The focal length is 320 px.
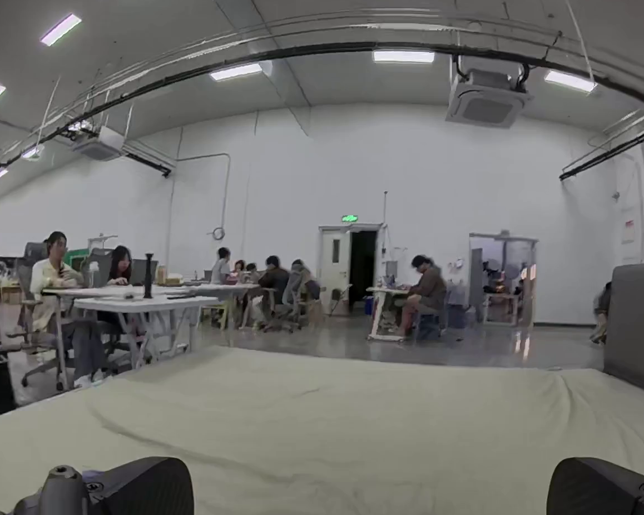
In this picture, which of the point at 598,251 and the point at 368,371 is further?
the point at 598,251

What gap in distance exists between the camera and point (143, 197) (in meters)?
8.780

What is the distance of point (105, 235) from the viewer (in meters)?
9.041

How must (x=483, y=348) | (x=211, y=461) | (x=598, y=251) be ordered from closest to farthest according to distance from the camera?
1. (x=211, y=461)
2. (x=483, y=348)
3. (x=598, y=251)

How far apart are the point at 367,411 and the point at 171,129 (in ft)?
34.190

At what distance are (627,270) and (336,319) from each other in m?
6.083

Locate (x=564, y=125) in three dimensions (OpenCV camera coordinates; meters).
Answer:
(6.043, -3.753, 6.210)

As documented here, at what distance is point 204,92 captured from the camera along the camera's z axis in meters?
7.089

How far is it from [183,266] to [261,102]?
15.502 ft

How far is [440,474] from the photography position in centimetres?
46.2

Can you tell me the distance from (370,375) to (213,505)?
2.813 ft

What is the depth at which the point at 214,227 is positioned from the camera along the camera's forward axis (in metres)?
8.082

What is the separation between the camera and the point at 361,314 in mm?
7373

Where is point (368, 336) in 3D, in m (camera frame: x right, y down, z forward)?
(0.688, 1.178, 4.605)

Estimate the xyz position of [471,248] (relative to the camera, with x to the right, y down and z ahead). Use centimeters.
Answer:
(336.9, -28.1, 667.6)

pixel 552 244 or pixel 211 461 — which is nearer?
pixel 211 461

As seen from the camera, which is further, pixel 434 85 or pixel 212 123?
pixel 212 123

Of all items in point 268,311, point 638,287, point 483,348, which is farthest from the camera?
point 268,311

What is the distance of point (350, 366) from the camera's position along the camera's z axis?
125.8cm

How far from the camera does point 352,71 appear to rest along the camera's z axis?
6.264 m

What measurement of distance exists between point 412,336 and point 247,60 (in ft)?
15.323

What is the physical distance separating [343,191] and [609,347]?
6785mm

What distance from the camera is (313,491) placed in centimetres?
42.9
